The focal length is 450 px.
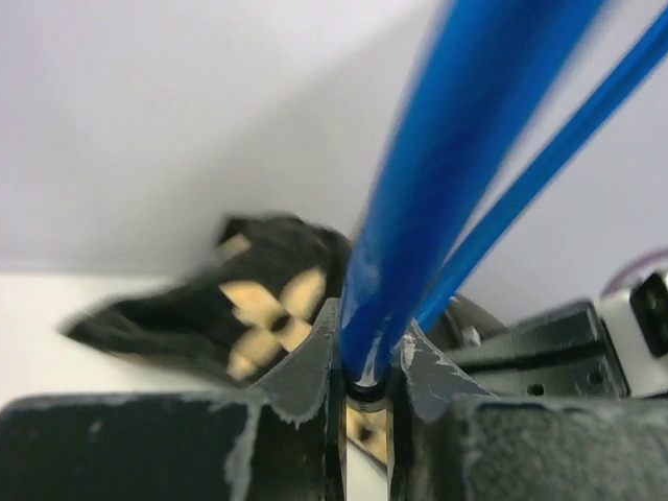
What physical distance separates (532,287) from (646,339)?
0.679 m

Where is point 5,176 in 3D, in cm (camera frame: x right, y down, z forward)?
(-40.7, -9.2, 59.8)

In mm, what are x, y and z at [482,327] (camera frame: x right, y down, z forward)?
(234, 121, 689)

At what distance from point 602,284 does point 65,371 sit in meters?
0.838

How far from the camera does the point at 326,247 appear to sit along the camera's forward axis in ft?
2.251

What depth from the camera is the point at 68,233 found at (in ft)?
2.264

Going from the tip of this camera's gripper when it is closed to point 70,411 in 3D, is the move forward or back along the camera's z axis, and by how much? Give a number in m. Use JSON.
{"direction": "back", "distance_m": 0.112}

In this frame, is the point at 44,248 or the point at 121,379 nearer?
the point at 121,379

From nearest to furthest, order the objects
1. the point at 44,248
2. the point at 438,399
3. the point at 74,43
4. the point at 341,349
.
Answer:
the point at 438,399, the point at 341,349, the point at 74,43, the point at 44,248

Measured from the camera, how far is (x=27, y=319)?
1.908 feet

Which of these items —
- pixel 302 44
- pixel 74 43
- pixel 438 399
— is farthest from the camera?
pixel 302 44

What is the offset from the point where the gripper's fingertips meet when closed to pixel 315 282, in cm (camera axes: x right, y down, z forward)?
(-3.6, 2.5, 48.3)

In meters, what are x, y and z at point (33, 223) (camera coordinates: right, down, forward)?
(-0.408, -0.036, 0.652)

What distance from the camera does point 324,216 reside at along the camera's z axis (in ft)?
3.397

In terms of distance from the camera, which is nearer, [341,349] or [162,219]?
[341,349]

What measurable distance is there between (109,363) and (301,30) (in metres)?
0.566

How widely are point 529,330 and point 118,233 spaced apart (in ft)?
2.191

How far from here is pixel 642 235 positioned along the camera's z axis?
0.747 metres

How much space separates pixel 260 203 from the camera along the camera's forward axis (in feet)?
2.925

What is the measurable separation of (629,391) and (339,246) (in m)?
0.489

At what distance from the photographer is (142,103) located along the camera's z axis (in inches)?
25.61

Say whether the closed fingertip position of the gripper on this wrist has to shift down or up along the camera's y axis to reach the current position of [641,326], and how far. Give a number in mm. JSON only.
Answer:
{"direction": "down", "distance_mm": 22}

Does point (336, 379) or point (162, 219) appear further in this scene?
point (162, 219)

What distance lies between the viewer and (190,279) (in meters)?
0.646

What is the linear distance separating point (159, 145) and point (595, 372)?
0.656 meters

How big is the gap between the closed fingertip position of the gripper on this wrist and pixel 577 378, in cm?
15.7

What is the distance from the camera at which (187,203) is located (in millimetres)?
789
